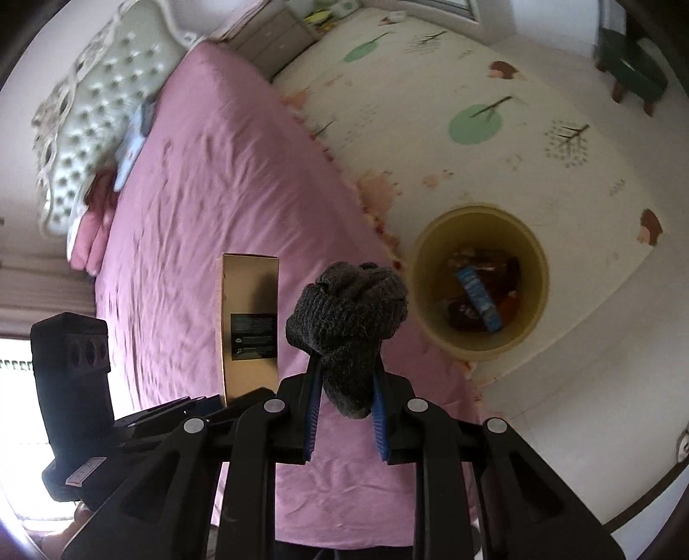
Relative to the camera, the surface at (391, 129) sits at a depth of 804 millimeters.
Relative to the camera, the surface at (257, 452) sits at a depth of 58 millimeters.
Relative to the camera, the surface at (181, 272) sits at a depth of 465 millimeters.
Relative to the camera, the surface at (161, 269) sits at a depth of 526 millimeters.
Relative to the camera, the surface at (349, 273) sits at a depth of 108 millimeters.
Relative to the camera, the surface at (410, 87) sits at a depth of 774 millimeters.
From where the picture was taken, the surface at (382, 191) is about 809 millimeters away.
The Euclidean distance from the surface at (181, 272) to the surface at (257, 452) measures 515 millimeters.
